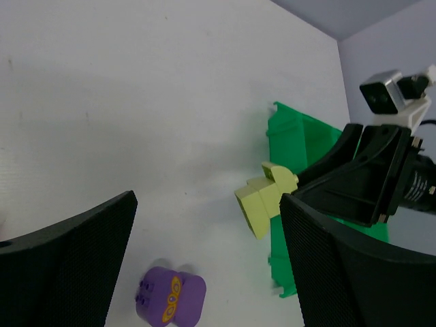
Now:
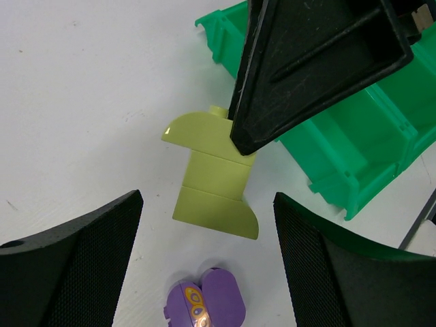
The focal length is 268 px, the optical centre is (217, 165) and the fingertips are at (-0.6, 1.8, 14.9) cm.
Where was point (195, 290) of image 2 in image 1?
[179, 282]
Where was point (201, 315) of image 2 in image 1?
[173, 304]
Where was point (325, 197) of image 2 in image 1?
[273, 272]
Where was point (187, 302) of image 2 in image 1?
[169, 288]
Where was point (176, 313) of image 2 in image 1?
[159, 292]
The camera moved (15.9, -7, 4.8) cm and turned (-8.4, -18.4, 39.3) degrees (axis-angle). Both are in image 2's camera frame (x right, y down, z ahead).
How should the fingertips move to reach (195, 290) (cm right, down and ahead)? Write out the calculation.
In image 1: (179, 282)
Lens distortion: small
Without the rotation = (179, 282) rotated by (8.4, 18.4, -39.3) degrees = (329, 214)
Shift in x = 329 - 195 = 134 px
Pixels from centre = 329 - 217 = 112 px
Depth = (focal length * move right - pixels from centre * move ahead) / shift = (268 * 15.9 - 112 * 4.8) / 134 = (4261.2 - 537.6) / 134 = 3723.6 / 134 = 27.8 cm
Right of the camera = (x - centre x) * depth / focal length = (195 - 217) * 27.8 / 268 = -2.3 cm
Down from the camera = (y - centre y) * depth / focal length = (290 - 165) * 27.8 / 268 = 13.0 cm
Offset = (right, down, depth) - fingertips = (-2.3, 13.0, 27.8) - (-0.6, 1.8, 14.9) = (-1.7, 11.2, 12.9) cm
Between the fingers? no
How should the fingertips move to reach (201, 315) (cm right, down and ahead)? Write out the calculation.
In image 1: (173, 304)
Lens distortion: small
Without the rotation = (173, 304) rotated by (8.4, 18.4, -39.3) degrees = (338, 233)
Shift in x = 338 - 201 = 137 px
Pixels from centre = 338 - 217 = 121 px
Depth = (focal length * move right - pixels from centre * move ahead) / shift = (268 * 15.9 - 121 * 4.8) / 137 = (4261.2 - 580.8) / 137 = 3680.4 / 137 = 26.9 cm
Right of the camera: about -1.5 cm
Down from the camera: about 15.3 cm
Offset = (right, down, depth) - fingertips = (-1.5, 15.3, 26.9) - (-0.6, 1.8, 14.9) = (-0.9, 13.5, 12.0) cm
Between the fingers? no
